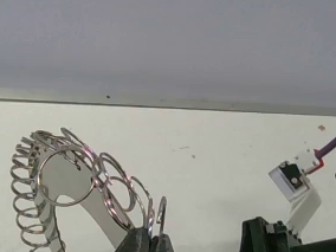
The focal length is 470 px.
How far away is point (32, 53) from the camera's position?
2.039 ft

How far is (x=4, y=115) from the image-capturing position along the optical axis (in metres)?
0.586

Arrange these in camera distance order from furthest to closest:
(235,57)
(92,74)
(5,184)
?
(235,57)
(92,74)
(5,184)

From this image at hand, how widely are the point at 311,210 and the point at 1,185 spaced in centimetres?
32.8

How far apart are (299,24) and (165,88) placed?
22.1 centimetres

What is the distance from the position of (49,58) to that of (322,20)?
1.331 feet

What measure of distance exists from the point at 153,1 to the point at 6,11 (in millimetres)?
180

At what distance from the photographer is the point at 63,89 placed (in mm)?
676

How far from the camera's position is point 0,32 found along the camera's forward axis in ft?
1.924

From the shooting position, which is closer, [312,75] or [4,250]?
[4,250]

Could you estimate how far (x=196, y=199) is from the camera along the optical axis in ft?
1.904

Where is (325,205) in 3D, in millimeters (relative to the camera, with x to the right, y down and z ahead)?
(222, 112, 647)

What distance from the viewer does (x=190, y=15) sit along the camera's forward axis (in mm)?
651

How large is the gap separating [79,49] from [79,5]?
2.56 inches

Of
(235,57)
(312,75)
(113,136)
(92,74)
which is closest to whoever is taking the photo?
(113,136)

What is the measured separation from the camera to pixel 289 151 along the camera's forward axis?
27.98 inches

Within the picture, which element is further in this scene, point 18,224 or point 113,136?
point 113,136

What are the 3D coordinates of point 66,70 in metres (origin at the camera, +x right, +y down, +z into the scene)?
(-0.139, -0.075, 0.656)

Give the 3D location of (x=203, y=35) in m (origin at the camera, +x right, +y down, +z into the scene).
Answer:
(0.049, -0.127, 0.681)

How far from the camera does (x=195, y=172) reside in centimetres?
61.6

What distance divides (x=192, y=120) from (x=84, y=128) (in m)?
0.166

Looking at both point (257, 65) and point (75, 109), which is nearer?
point (75, 109)

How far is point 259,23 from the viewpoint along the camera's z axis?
69.4 cm
